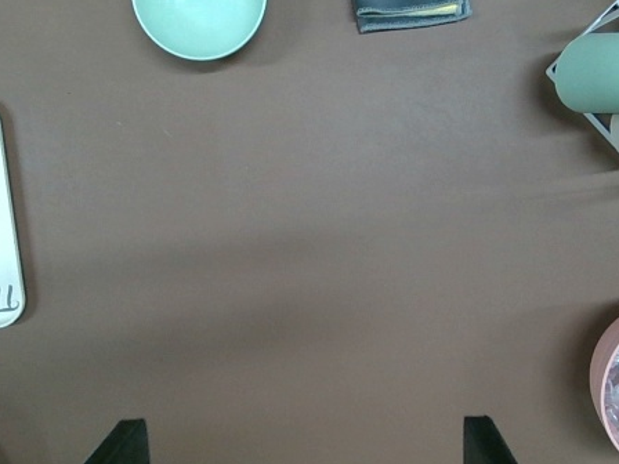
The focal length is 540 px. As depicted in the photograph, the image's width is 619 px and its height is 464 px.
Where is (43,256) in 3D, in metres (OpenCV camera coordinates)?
(-0.307, 0.028, 0.637)

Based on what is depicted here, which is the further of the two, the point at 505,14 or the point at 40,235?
the point at 40,235

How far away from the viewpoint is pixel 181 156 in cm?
61.4

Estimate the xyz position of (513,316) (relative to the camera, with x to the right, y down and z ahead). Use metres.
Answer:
(0.239, 0.100, 0.613)

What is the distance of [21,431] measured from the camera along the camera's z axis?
66.5cm

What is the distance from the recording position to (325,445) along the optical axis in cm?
64.5

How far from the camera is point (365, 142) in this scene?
600mm

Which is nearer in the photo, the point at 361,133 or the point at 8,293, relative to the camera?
the point at 361,133

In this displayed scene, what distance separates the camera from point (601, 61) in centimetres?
46.4

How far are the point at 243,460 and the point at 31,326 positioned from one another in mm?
299

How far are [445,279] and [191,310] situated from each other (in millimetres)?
298

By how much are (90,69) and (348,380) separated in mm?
461

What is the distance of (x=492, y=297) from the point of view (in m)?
0.612

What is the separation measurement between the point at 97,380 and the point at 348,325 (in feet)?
1.008

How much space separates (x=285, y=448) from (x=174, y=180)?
1.131 ft

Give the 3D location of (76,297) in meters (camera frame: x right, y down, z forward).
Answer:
(-0.271, 0.077, 0.641)

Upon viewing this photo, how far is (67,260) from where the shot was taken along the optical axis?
63.6 centimetres

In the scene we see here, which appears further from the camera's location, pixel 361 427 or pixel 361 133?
pixel 361 427

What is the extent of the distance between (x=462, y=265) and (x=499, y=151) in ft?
0.450

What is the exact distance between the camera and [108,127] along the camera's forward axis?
0.615 m

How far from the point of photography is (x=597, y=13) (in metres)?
0.567
